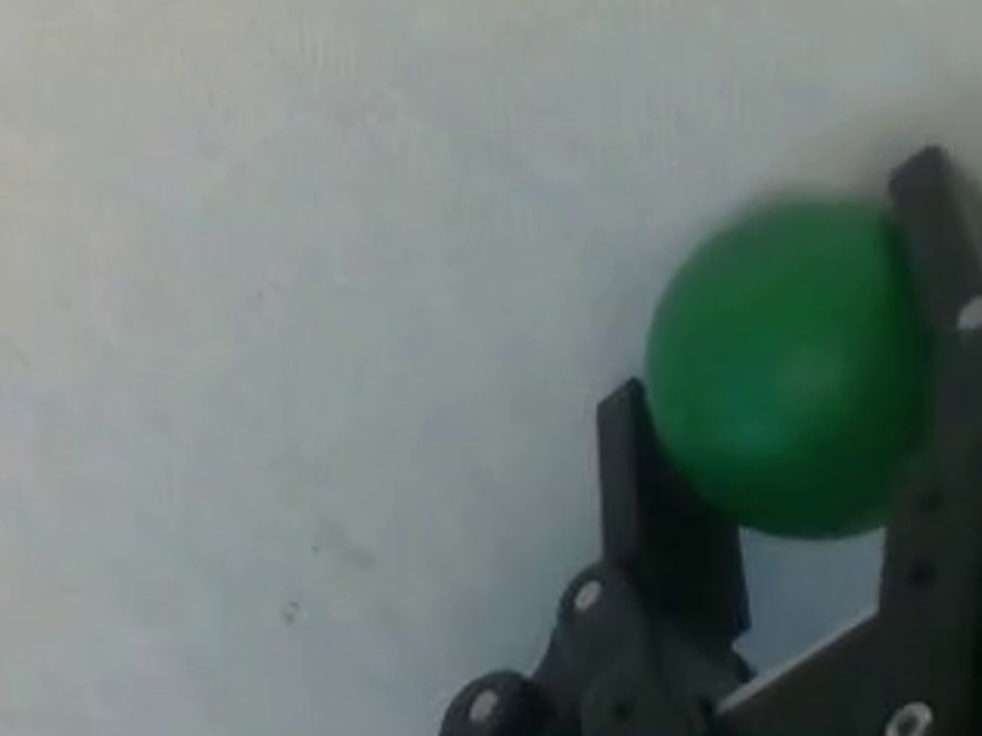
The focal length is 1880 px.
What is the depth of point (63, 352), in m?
0.267
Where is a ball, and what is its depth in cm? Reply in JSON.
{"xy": [790, 371], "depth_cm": 23.5}
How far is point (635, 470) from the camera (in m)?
0.251
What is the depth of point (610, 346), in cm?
26.8
